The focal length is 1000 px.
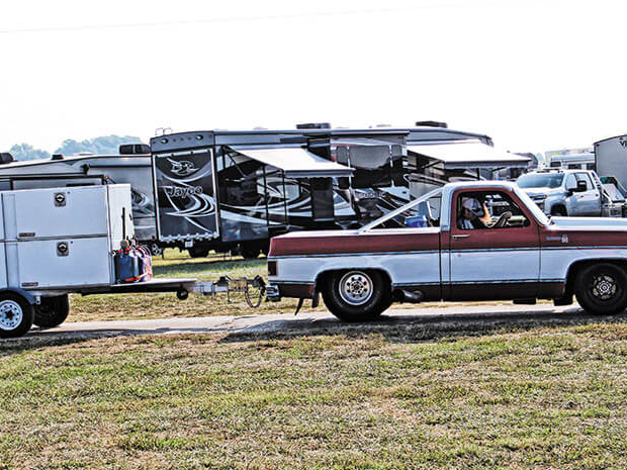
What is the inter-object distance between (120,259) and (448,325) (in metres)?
4.52

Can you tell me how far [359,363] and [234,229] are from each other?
15705 mm

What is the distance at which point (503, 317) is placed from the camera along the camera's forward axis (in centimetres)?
1285

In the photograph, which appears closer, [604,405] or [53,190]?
[604,405]

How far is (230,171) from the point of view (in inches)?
988

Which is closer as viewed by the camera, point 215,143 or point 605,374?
point 605,374

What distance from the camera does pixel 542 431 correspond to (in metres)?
6.81

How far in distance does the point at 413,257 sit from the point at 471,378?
409 centimetres

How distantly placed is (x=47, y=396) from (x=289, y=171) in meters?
15.5

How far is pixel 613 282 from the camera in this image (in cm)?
1247

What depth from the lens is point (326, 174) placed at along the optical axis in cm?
2470

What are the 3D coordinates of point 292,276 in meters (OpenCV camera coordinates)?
(-0.27, 0.54, 13.02)

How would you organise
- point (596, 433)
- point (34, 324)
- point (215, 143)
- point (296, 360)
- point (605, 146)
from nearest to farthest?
1. point (596, 433)
2. point (296, 360)
3. point (34, 324)
4. point (215, 143)
5. point (605, 146)

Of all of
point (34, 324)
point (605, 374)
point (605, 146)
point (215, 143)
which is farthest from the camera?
point (605, 146)

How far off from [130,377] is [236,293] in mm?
4197

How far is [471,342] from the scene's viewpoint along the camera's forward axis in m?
10.7

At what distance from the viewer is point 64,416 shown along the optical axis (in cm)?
816

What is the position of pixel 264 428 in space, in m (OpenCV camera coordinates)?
(-0.36, 1.41, 7.39)

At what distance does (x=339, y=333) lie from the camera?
39.6 ft

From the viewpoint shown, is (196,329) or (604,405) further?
(196,329)

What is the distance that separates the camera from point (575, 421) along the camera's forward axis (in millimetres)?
7001

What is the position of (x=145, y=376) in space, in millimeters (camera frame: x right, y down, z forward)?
(-1632, 1373, 9815)

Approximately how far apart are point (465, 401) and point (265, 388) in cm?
189
